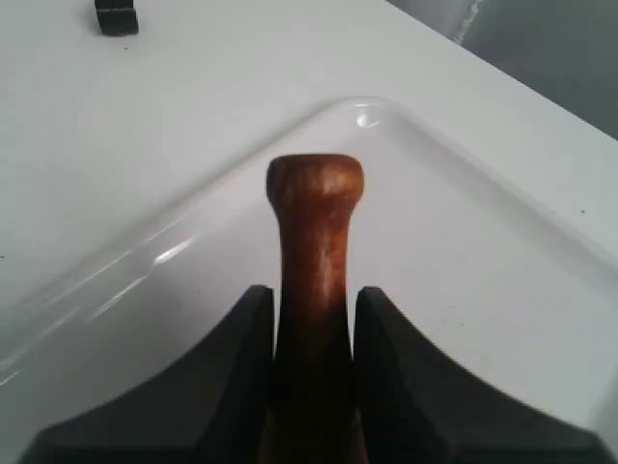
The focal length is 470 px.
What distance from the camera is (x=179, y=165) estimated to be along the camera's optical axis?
0.783 feet

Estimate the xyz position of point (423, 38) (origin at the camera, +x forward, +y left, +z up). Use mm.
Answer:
(323, -78, 118)

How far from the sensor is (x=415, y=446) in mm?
62

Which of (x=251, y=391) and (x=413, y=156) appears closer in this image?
(x=251, y=391)

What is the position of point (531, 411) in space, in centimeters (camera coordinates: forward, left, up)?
(6.6, -3.1, -2.7)

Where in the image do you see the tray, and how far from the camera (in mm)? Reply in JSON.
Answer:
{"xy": [463, 260], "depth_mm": 226}

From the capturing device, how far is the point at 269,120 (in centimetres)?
26.3

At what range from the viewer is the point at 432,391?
0.233 ft

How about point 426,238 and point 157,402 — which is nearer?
point 157,402

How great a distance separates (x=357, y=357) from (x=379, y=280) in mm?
106

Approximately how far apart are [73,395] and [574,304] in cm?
21.4

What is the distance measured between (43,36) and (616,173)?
33.8 centimetres

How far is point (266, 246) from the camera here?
21.7 centimetres

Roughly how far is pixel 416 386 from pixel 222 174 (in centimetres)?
18.2

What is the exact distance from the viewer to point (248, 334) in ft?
0.295

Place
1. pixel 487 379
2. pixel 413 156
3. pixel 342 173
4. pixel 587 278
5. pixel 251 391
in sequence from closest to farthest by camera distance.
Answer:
pixel 251 391 < pixel 342 173 < pixel 487 379 < pixel 587 278 < pixel 413 156

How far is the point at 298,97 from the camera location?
0.277 meters

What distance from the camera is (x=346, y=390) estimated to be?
113mm
